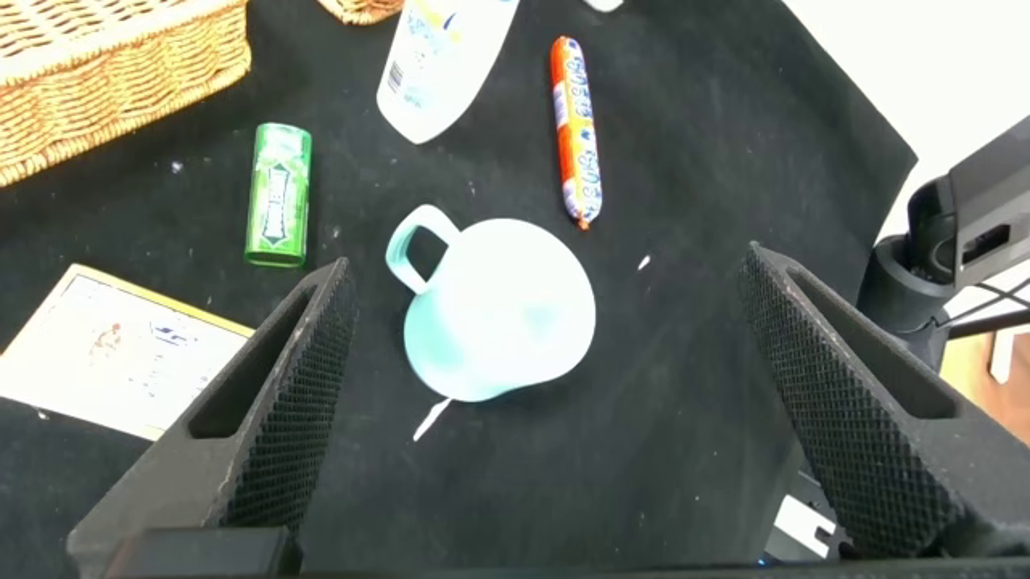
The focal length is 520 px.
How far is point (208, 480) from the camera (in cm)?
6.6
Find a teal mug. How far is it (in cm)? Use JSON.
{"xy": [499, 322], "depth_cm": 23.0}
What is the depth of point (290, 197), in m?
0.287
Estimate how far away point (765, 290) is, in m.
0.109
